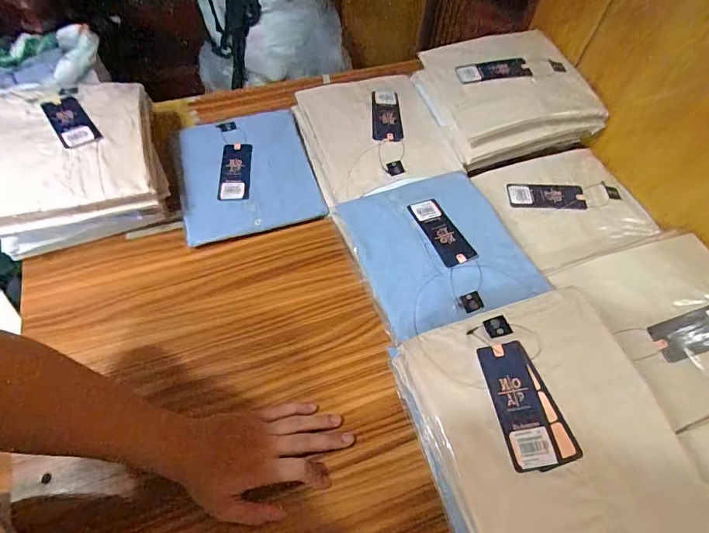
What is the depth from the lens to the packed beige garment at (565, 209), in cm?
68.0
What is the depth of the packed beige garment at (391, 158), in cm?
72.8
